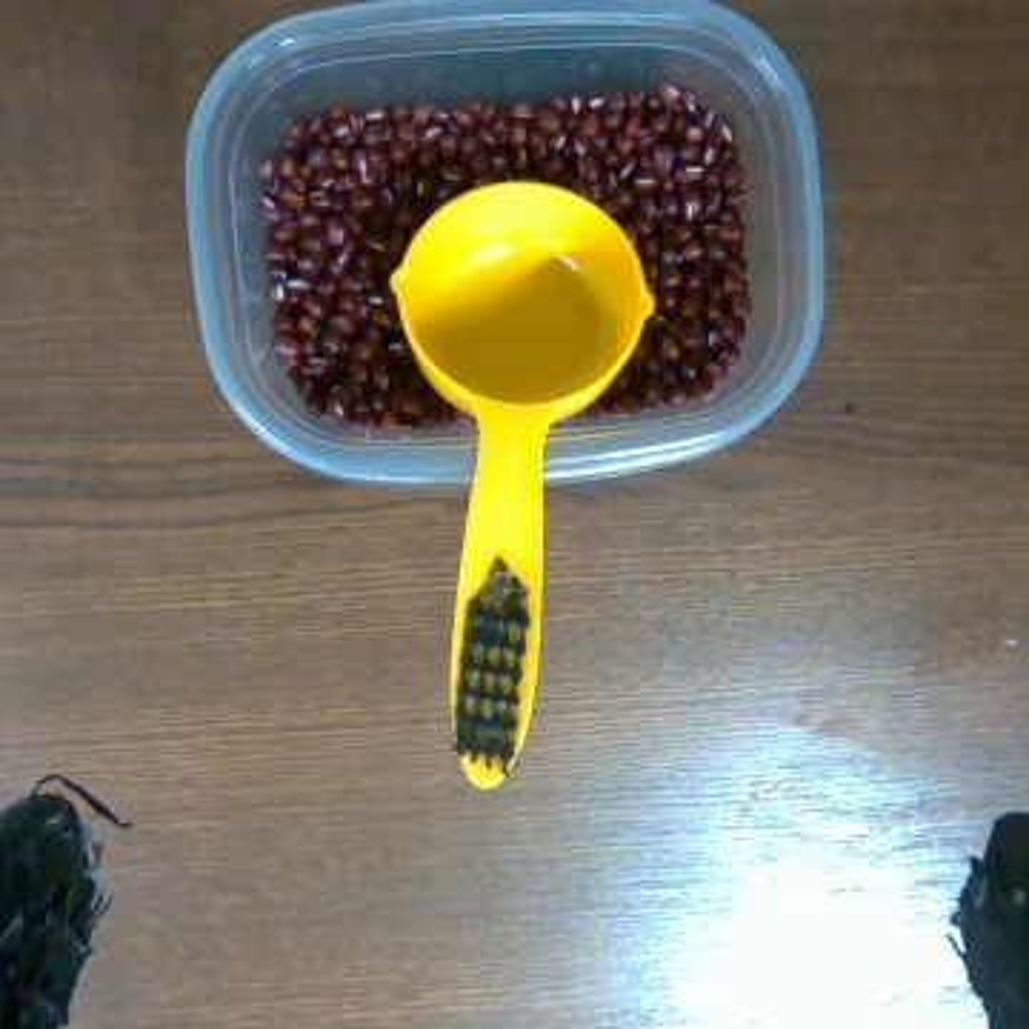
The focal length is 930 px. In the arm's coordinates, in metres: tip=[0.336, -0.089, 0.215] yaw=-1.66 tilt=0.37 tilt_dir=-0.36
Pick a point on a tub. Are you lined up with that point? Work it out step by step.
Tub: pixel (221, 172)
Spot straight below the gripper: (491, 638)
Gap right in the image ~ -0.065 m
Gap up in the image ~ 0.109 m
Image right, in the arm's axes = (cos(yaw), sin(yaw)) = (cos(-1.66), sin(-1.66)) = (-0.089, -0.996)
Image up, in the arm's axes = (-sin(yaw), cos(yaw)) = (0.996, -0.089)
Move = gap right * image right + gap up * image up = -0.065 * (-0.089, -0.996) + 0.109 * (0.996, -0.089) = (0.114, 0.055) m
New position = tip + move = (0.336, -0.089) + (0.114, 0.055) = (0.450, -0.034) m
Length of the move = sqrt(0.114**2 + 0.055**2) = 0.127 m
Lined up (within 0.02 m)? 0.127 >= 0.02, so no
